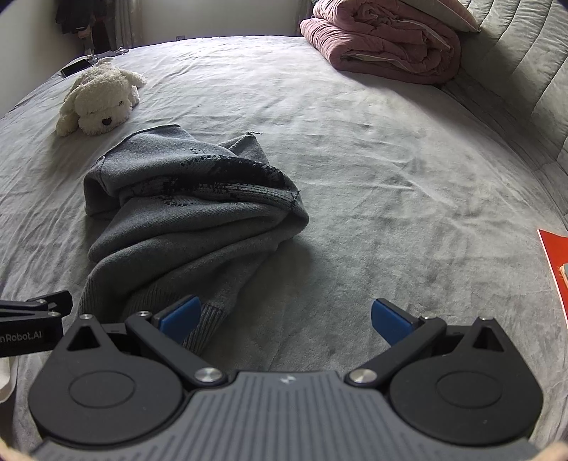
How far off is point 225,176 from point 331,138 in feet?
0.760

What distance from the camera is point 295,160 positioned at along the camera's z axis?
358 millimetres

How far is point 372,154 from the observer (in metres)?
0.389

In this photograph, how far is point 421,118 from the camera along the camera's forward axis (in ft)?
1.684

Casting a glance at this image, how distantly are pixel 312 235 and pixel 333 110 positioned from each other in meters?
0.327

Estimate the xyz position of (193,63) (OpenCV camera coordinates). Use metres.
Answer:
(-0.299, -0.561, 0.689)

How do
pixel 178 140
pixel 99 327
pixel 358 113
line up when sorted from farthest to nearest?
pixel 358 113 > pixel 178 140 > pixel 99 327

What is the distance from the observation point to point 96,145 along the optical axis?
1.194 feet

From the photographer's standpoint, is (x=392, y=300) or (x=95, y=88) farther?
(x=95, y=88)

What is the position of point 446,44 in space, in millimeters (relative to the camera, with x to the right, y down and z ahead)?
(567, -672, 614)

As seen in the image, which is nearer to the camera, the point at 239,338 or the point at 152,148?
the point at 239,338

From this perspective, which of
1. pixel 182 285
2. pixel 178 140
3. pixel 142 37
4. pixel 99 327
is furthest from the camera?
pixel 142 37

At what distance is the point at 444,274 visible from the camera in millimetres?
256

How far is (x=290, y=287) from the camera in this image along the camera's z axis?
0.759 feet

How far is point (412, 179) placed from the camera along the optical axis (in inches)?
14.17

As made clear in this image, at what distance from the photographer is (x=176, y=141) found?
0.261 meters

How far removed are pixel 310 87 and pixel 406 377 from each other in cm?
63.9

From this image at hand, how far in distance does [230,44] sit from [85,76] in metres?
0.719

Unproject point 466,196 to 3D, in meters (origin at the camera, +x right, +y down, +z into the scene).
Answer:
(0.293, -0.062, 0.352)

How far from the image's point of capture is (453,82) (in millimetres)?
712

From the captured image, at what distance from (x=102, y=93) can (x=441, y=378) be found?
56.3cm

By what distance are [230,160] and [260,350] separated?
0.173 metres
